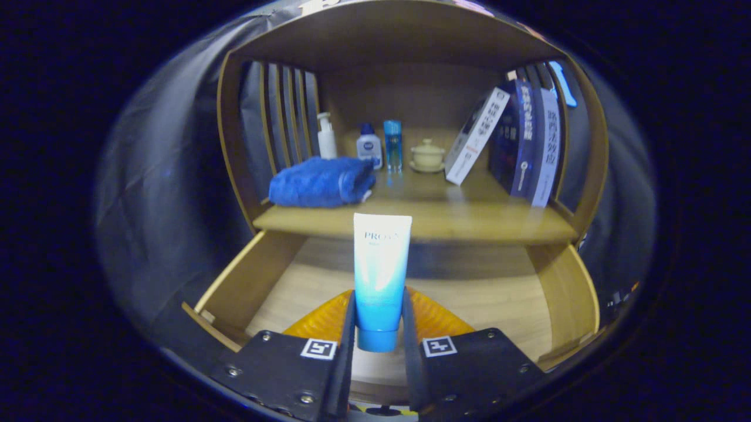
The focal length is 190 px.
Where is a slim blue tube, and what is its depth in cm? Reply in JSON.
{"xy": [382, 230], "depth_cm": 11.8}
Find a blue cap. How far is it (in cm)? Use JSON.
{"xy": [374, 340], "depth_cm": 11.0}
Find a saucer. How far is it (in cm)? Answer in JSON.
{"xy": [415, 167], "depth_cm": 42.1}
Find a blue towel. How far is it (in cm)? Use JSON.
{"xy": [330, 183], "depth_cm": 26.8}
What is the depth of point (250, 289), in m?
0.238
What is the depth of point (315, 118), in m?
0.412
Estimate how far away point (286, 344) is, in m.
0.058
